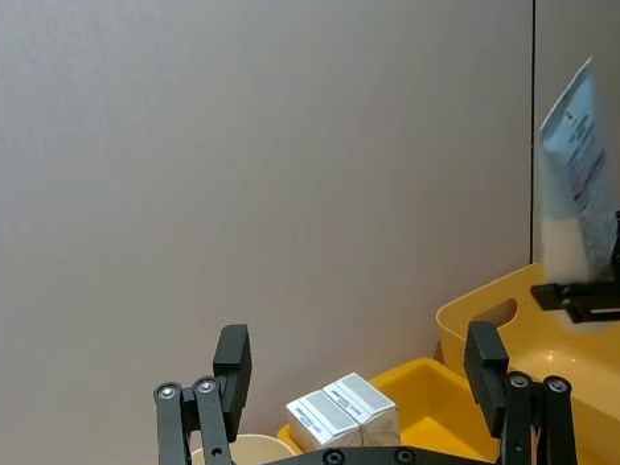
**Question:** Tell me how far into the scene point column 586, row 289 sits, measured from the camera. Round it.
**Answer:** 12 in.

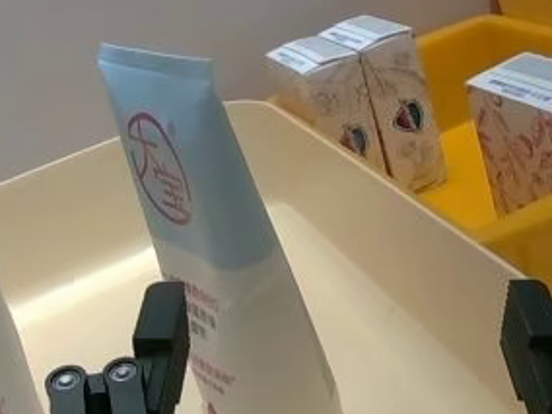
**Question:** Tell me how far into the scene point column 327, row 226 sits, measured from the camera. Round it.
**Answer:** 17 in.

